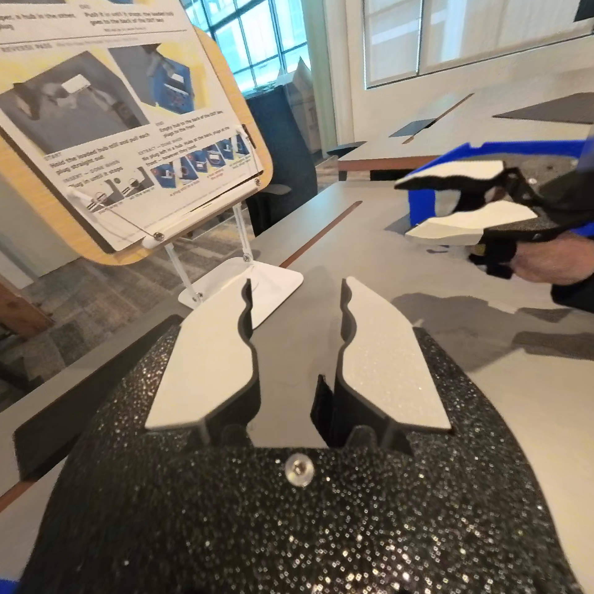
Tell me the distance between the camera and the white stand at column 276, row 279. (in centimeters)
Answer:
Around 47.6 cm.
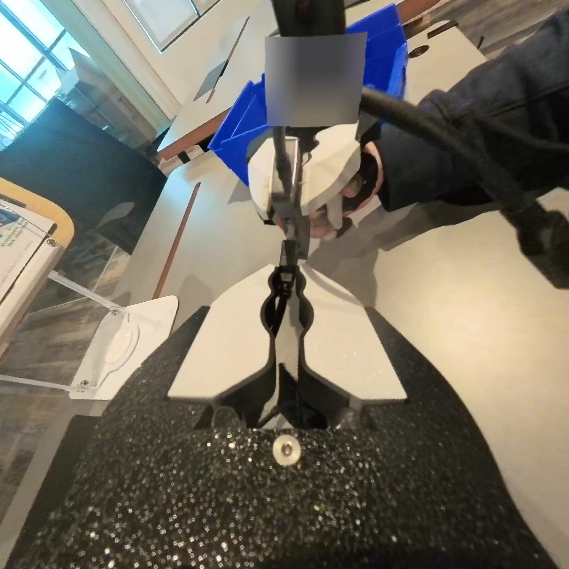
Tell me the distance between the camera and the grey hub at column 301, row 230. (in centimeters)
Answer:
Around 13.1 cm.
